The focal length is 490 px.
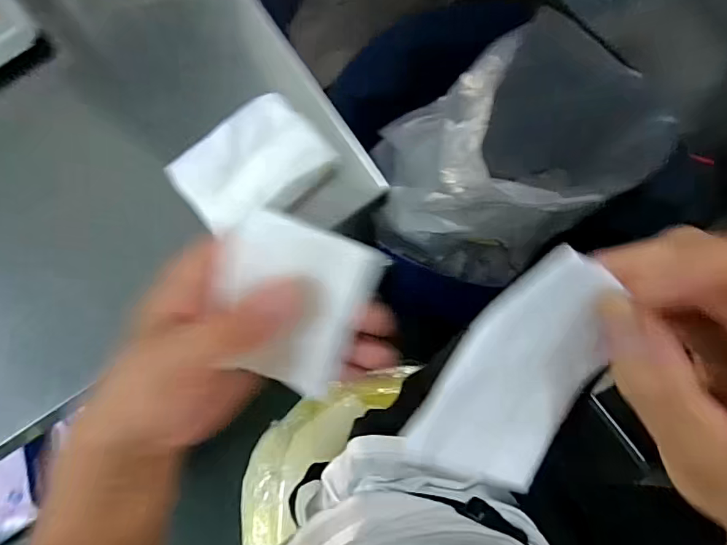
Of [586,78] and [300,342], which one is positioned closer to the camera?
[300,342]

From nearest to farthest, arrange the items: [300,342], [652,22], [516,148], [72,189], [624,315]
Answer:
[624,315], [300,342], [72,189], [652,22], [516,148]

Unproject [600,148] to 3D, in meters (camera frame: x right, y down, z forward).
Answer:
(0.409, -0.215, 0.836)

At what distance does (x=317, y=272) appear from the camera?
23.1 cm

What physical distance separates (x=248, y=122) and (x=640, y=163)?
0.694m

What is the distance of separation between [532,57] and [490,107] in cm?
33.8

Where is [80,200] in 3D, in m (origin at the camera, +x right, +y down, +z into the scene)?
(-0.366, -0.094, 0.639)

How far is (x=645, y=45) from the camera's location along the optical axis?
0.735 meters

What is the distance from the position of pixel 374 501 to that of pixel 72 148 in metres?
0.538

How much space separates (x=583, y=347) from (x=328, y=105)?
0.881 ft

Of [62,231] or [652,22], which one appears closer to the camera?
[62,231]

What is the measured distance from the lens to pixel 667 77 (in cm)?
72.2

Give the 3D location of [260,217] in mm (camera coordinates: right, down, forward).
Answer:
(-47, -25, 225)

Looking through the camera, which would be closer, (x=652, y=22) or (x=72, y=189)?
(x=72, y=189)

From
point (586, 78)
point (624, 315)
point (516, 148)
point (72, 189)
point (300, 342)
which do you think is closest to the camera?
point (624, 315)

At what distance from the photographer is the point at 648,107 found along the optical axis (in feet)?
2.480

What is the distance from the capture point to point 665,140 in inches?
29.43

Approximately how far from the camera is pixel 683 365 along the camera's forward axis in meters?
0.161

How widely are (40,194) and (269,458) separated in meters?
0.441

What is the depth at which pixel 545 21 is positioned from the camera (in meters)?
0.824

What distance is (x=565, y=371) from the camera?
19.4 cm

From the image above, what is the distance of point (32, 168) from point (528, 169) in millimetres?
791

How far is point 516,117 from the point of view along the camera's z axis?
36.03 inches
